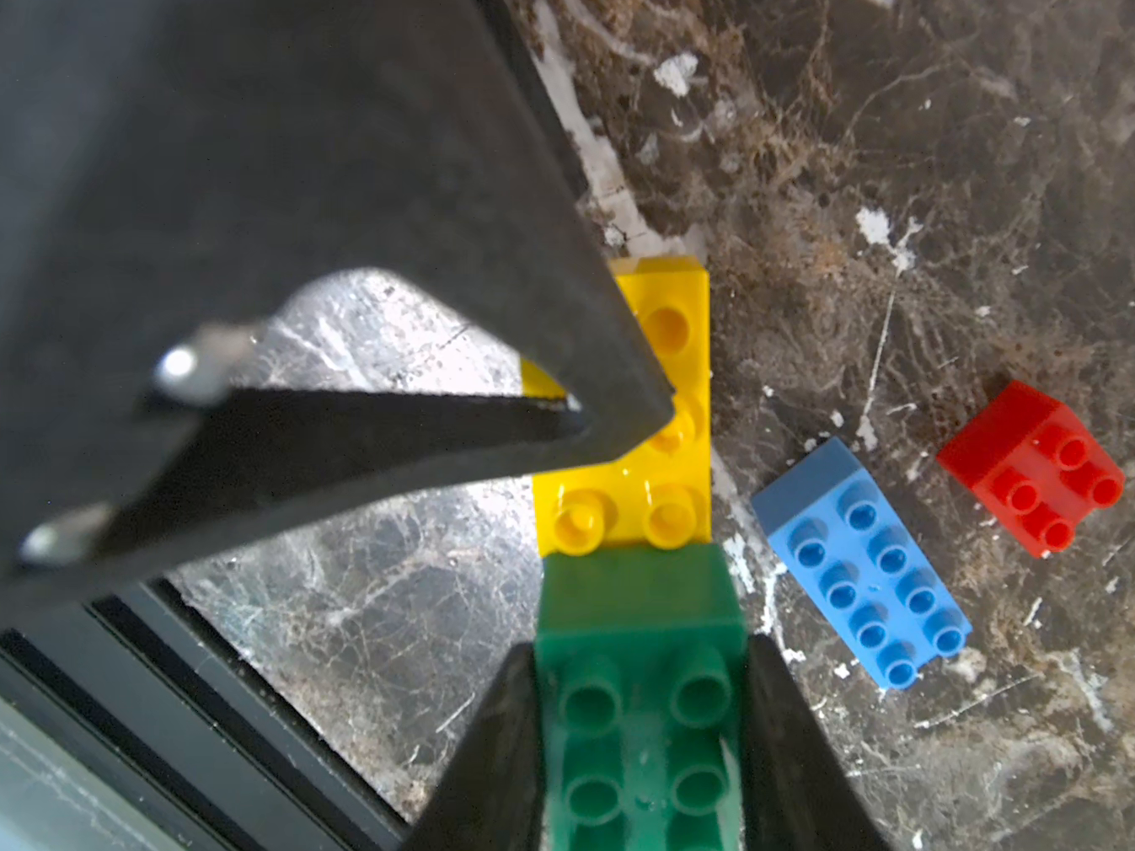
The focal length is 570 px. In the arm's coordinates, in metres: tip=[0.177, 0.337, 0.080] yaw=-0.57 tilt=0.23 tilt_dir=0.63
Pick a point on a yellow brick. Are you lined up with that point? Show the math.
Yellow brick: pixel (625, 513)
Where the gripper would land: (646, 673)
Gap right in the picture: about -0.002 m
Gap up in the picture: about 0.022 m
Picture right, in the arm's axes = (cos(yaw), sin(yaw)) = (cos(-0.57), sin(-0.57)) = (0.842, -0.540)
Picture up, in the arm's axes = (-sin(yaw), cos(yaw)) = (0.540, 0.842)
Move = gap right * picture right + gap up * picture up = -0.002 * (0.842, -0.540) + 0.022 * (0.540, 0.842) = (0.010, 0.020) m
Goal = tip + move = (0.177, 0.337) + (0.010, 0.020) = (0.187, 0.357) m
Distance to move = sqrt(0.010^2 + 0.020^2) = 0.022 m
Lined up (within 0.02 m)? 0.022 >= 0.02, so no
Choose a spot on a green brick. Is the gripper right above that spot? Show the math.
Green brick: pixel (638, 606)
Where the gripper would land: (646, 673)
Gap right in the picture: about -0.001 m
Gap up in the picture: about 0.015 m
Picture right, in the arm's axes = (cos(yaw), sin(yaw)) = (cos(-0.57), sin(-0.57)) = (0.842, -0.540)
Picture up, in the arm's axes = (-sin(yaw), cos(yaw)) = (0.540, 0.842)
Move = gap right * picture right + gap up * picture up = -0.001 * (0.842, -0.540) + 0.015 * (0.540, 0.842) = (0.007, 0.013) m
Goal = tip + move = (0.177, 0.337) + (0.007, 0.013) = (0.184, 0.350) m
Distance to move = sqrt(0.007^2 + 0.013^2) = 0.015 m
Lined up (within 0.02 m)? 0.015 < 0.02, so yes
